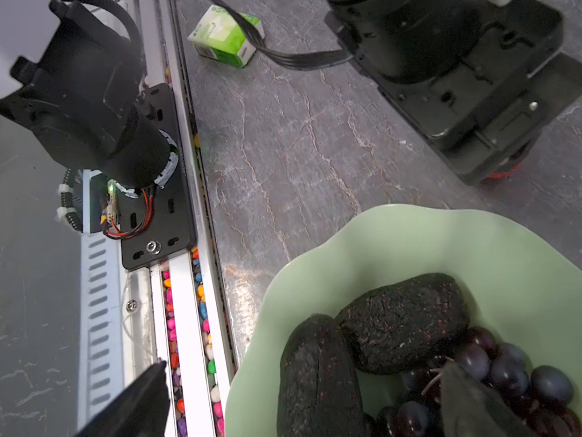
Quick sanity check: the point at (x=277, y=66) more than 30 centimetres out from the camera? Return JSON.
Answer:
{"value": true}
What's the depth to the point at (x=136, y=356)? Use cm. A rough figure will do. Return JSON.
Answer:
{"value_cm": 28}
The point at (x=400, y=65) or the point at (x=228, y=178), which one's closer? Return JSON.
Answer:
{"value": "point at (x=400, y=65)"}
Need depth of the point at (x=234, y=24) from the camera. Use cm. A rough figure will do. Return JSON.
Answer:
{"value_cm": 35}
